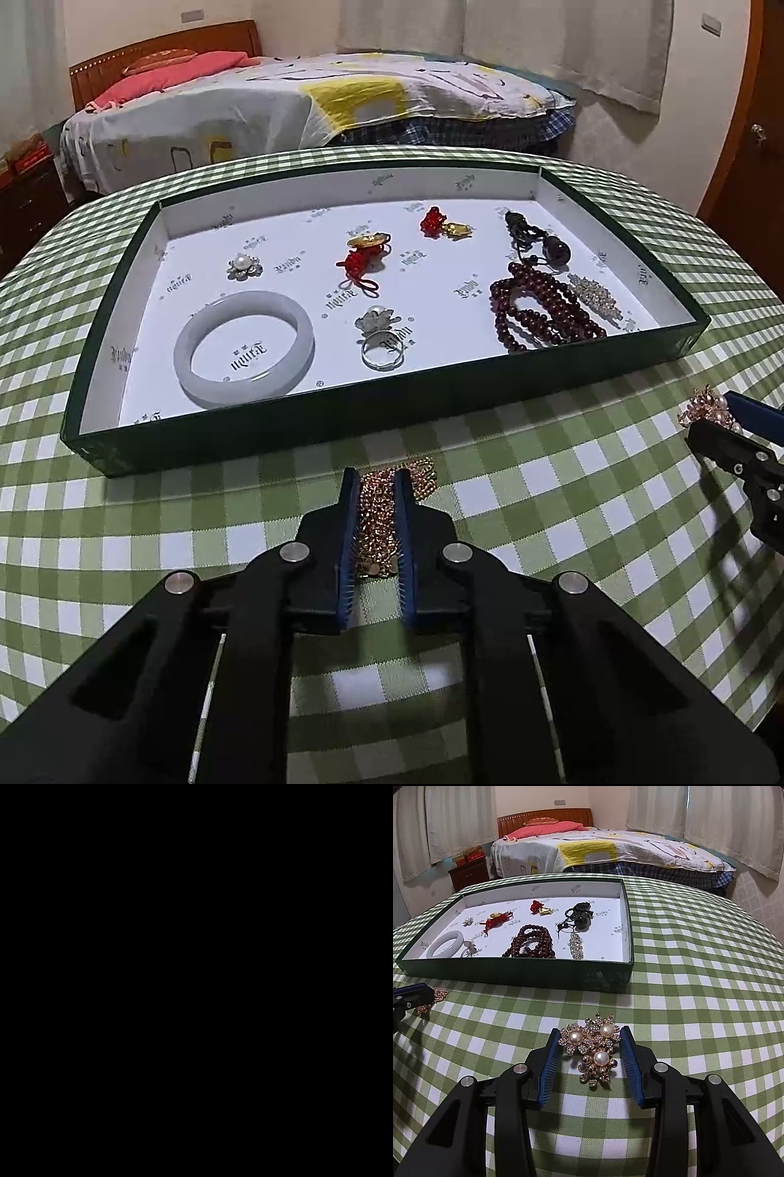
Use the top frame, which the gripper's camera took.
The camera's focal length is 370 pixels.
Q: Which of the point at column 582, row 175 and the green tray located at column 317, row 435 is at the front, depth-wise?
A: The green tray located at column 317, row 435
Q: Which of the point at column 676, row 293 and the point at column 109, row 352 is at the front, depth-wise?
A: The point at column 109, row 352
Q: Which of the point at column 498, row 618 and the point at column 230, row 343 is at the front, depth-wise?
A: The point at column 498, row 618
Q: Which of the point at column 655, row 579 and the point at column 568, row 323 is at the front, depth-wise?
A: The point at column 655, row 579
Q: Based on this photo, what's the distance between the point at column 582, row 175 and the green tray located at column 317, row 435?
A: Around 21.4 inches
